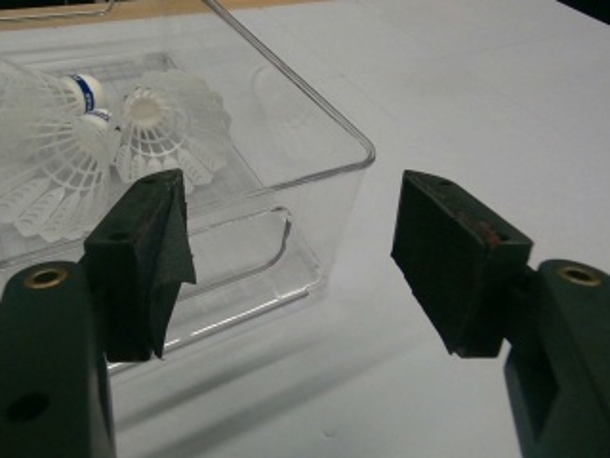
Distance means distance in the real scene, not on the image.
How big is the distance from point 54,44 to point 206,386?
0.31 m

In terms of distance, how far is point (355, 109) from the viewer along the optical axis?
31.6 cm

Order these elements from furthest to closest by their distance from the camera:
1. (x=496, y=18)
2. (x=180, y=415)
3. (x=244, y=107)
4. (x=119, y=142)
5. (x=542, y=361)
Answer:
(x=496, y=18)
(x=244, y=107)
(x=119, y=142)
(x=180, y=415)
(x=542, y=361)

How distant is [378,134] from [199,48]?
135 millimetres

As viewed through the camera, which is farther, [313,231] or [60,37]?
[60,37]

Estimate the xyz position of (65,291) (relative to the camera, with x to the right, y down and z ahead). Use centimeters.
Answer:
(-4.1, 1.1, 6.8)

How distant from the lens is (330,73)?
1.152 ft

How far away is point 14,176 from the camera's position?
186mm

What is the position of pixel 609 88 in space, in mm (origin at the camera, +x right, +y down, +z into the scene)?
(283, -131, 407)

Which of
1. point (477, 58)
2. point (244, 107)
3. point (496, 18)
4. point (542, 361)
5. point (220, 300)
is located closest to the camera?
point (542, 361)

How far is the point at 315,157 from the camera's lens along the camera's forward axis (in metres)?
0.18

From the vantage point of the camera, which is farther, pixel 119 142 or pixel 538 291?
pixel 119 142

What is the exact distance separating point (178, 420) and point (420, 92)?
30.7 cm

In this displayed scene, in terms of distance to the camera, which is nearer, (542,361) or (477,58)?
(542,361)

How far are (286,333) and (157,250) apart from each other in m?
0.10

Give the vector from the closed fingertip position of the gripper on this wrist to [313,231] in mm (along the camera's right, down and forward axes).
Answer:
(7, 6, 48)

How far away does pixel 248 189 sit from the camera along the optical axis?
0.23 metres

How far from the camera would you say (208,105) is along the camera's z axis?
0.22 m

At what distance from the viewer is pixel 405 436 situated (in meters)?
0.16

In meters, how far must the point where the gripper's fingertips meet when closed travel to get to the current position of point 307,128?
0.08

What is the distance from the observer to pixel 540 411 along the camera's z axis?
0.07m

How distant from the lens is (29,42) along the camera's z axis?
0.32 metres

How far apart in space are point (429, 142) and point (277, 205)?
204 millimetres

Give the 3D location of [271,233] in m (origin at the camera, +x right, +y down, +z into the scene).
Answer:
(-0.013, 0.002, 0.160)

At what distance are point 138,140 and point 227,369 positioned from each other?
142mm

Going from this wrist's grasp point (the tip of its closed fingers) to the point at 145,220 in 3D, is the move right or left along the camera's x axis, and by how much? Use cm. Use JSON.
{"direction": "left", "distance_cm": 2.9}

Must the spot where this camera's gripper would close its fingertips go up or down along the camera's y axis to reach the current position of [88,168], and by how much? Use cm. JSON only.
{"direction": "up", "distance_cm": 2.6}
